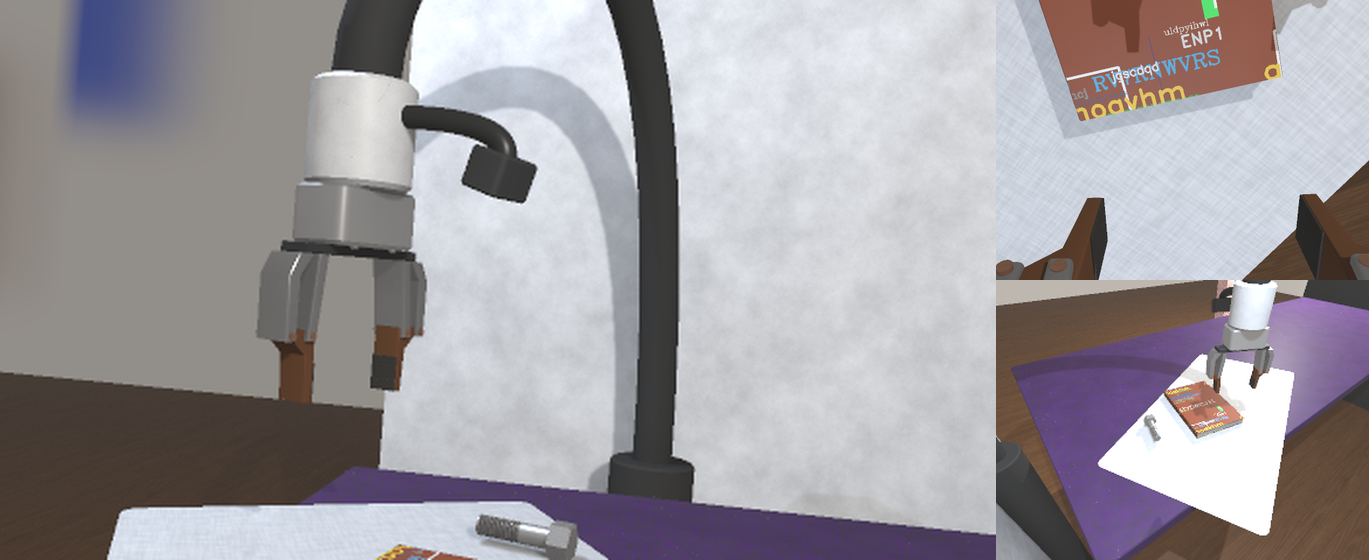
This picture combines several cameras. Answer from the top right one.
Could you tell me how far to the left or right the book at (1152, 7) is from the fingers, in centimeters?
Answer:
2.2 centimeters left or so.
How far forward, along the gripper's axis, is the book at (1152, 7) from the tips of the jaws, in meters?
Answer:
Around 0.107 meters to go.
